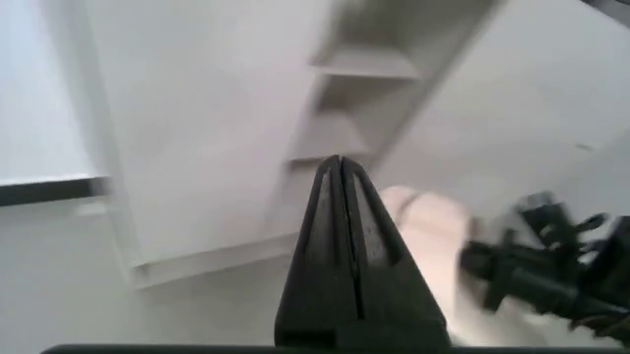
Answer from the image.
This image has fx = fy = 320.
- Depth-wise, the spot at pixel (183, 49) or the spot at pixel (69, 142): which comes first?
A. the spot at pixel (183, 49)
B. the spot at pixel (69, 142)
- A. the spot at pixel (183, 49)
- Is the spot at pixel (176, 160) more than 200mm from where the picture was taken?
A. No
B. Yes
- B. Yes
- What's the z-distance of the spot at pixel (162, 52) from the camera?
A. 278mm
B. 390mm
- A. 278mm
